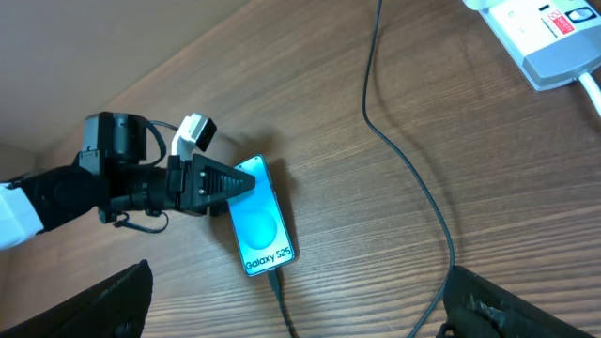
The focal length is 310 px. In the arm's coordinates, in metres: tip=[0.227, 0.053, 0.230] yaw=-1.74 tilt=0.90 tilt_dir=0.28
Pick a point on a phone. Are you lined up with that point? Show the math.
Phone: pixel (266, 249)
Where the gripper would land if lowered straight down: (419, 281)
Gap right in the picture: about -0.168 m
Gap up in the picture: about 0.036 m
Picture right, in the arm's axes = (cos(yaw), sin(yaw)) = (cos(-1.74), sin(-1.74)) = (-0.168, -0.986)
Picture up, in the arm's axes = (-sin(yaw), cos(yaw)) = (0.986, -0.168)
Move = gap right * picture right + gap up * picture up = -0.168 * (-0.168, -0.986) + 0.036 * (0.986, -0.168) = (0.064, 0.160) m
New position = tip + move = (0.227, 0.053) + (0.064, 0.160) = (0.291, 0.213) m
Distance to move = sqrt(0.064^2 + 0.160^2) = 0.172 m
Lined up (within 0.02 m)? 0.172 >= 0.02, so no
